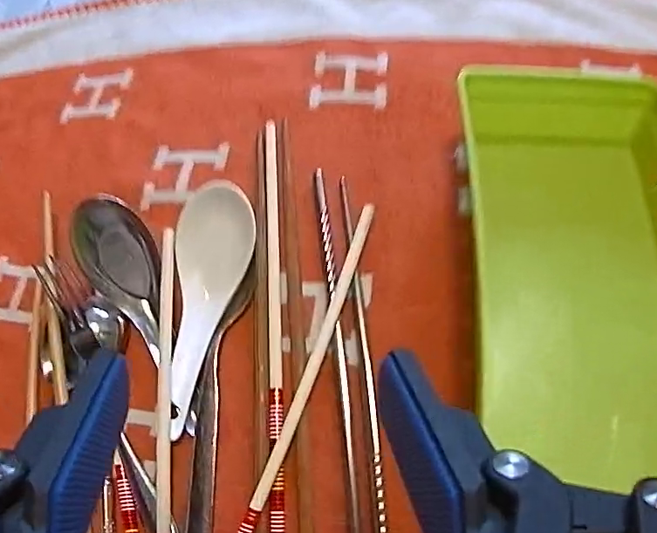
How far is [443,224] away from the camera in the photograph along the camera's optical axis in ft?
0.872

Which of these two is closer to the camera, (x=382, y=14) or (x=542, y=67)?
(x=542, y=67)

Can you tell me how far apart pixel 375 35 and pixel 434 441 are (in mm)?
295

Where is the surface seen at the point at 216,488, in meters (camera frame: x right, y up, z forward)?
(-0.047, -0.100, 0.222)

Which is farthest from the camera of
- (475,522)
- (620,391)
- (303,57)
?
(303,57)

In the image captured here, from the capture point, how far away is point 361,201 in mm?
276

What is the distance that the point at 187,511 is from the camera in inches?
8.48

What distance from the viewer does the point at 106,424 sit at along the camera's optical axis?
9.9 centimetres

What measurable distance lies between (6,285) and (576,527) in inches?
12.02

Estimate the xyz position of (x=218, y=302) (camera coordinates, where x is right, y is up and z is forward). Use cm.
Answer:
(-5.1, -1.7, 24.9)

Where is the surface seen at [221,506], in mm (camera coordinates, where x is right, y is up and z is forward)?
(-44, -108, 218)

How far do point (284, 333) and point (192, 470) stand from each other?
0.077 metres

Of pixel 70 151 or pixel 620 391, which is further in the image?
pixel 70 151

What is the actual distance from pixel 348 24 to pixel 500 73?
0.426ft

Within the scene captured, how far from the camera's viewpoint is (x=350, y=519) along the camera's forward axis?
211mm

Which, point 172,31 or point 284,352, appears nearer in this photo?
point 284,352

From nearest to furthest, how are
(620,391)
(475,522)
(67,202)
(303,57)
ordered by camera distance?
(475,522) < (620,391) < (67,202) < (303,57)

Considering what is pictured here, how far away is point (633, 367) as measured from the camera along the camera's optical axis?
0.731 feet

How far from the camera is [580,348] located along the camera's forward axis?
0.757 ft

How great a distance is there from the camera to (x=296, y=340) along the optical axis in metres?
0.245

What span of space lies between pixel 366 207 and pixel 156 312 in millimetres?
117

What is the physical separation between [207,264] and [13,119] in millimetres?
216

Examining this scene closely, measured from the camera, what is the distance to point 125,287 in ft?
0.838
